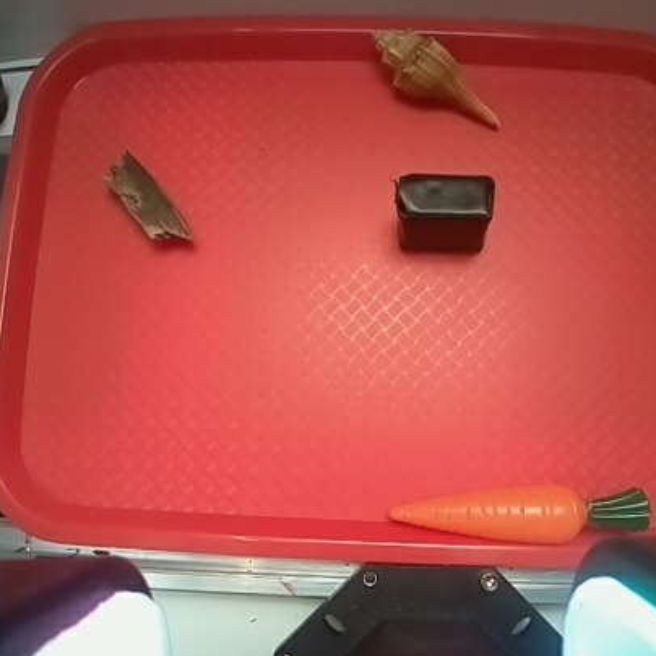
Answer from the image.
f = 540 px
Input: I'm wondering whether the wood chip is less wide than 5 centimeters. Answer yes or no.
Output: yes
